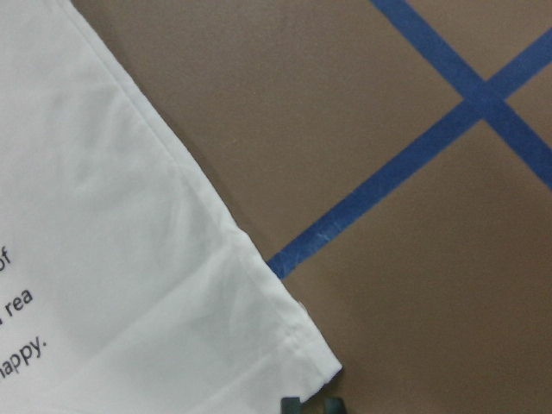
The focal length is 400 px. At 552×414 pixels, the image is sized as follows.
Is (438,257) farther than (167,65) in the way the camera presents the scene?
No

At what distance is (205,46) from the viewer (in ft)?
0.606

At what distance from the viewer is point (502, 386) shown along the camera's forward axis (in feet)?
0.481

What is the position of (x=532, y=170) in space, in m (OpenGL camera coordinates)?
(0.096, 0.013, -0.149)

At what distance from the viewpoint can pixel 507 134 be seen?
0.152m

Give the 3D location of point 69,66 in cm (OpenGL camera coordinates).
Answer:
(-10.4, 6.9, -19.9)

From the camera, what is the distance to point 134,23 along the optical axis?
19.4 centimetres

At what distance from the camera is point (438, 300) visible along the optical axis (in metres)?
0.154

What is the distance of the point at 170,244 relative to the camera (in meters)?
0.179

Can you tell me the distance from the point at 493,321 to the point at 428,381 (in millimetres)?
34

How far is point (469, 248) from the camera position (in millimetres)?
152

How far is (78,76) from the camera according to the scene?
0.648 feet

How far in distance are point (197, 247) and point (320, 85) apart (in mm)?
88

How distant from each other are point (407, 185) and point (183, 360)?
12.1 cm

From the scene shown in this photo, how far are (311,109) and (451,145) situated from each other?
0.058 m

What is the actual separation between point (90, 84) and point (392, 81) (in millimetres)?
142

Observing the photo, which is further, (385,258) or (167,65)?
(167,65)

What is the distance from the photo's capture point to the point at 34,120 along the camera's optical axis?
20.1 centimetres

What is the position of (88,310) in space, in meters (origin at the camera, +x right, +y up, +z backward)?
(-0.088, -0.049, -0.186)

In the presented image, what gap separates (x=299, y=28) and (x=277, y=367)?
5.72 inches

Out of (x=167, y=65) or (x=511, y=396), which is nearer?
(x=511, y=396)
